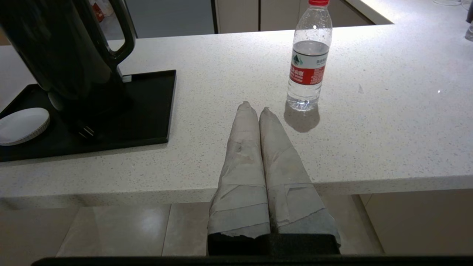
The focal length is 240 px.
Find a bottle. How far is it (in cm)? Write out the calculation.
Position in the image: (312, 34)
Edges: (292, 52), (327, 56)
Size in pixels = sqrt((327 - 292)^2 + (56 - 52)^2) = 35 px
Actual size ≈ 5.7 cm
Distance from the camera = focal length * actual size / size in pixels = 240 * 5.7 / 35 = 39.1 cm
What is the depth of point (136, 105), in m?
0.50
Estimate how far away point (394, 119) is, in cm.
43.5
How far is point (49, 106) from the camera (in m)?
0.51
